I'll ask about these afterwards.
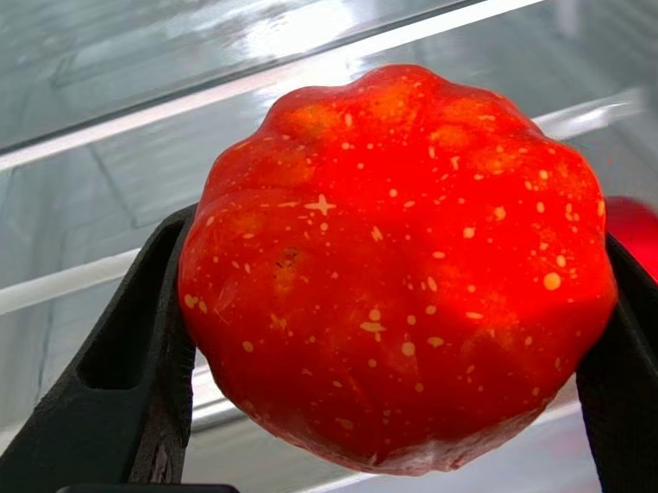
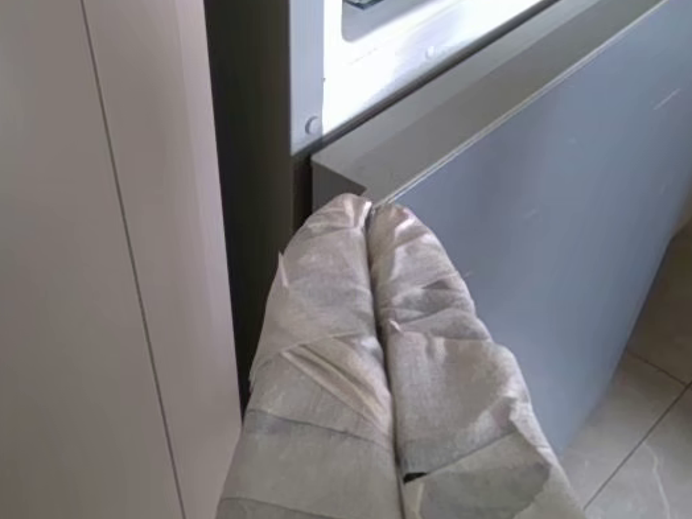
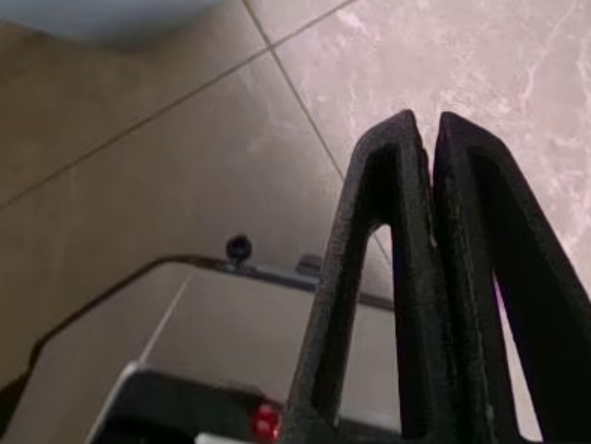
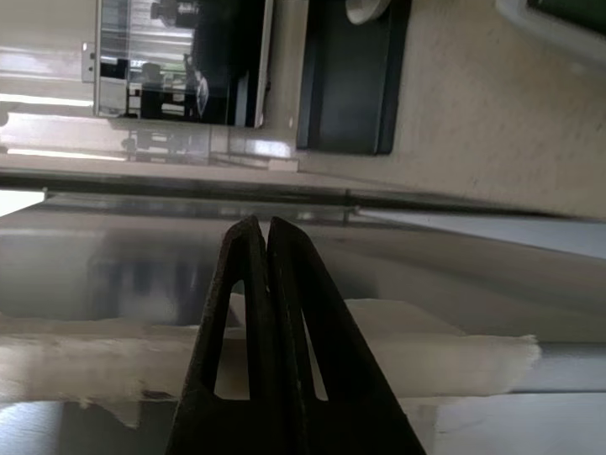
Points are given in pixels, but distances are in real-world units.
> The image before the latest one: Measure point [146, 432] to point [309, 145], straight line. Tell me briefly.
It comes to 36.0 cm.
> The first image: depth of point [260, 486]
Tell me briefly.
About 34.3 cm from the camera.
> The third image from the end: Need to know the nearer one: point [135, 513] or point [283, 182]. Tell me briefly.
Closer: point [283, 182]
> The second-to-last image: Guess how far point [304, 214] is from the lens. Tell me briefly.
It's 109.6 cm away.
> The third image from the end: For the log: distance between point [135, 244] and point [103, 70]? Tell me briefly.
10.6 cm
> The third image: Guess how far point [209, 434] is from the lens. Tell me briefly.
It's about 88.0 cm away.
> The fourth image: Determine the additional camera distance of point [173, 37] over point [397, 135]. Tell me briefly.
Point [173, 37] is 32.0 cm farther back.
